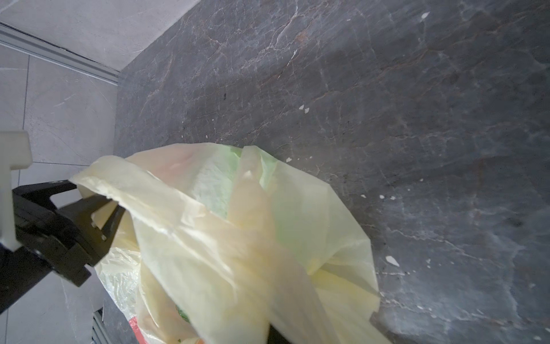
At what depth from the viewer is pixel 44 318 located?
54.2cm

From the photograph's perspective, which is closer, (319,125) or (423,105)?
(423,105)

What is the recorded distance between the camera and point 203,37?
0.324 m

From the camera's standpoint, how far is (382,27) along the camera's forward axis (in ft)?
0.537

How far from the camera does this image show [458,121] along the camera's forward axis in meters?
0.133

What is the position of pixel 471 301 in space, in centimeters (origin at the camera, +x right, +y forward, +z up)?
(13.6, 12.5, -7.9)

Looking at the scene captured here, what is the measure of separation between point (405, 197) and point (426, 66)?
94 millimetres

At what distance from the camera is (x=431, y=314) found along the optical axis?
0.447 ft

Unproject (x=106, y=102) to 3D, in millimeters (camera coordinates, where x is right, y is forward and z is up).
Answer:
(-521, 644, 218)

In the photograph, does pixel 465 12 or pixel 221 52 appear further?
pixel 221 52

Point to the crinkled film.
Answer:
(238,238)

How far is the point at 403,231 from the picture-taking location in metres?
0.148

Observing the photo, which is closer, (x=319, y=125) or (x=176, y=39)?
(x=319, y=125)

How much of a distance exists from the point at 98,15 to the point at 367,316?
0.665 m

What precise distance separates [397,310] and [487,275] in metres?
0.061

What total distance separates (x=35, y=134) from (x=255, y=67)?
671mm

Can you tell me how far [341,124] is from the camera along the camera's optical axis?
0.180 m

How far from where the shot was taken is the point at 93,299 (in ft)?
2.053
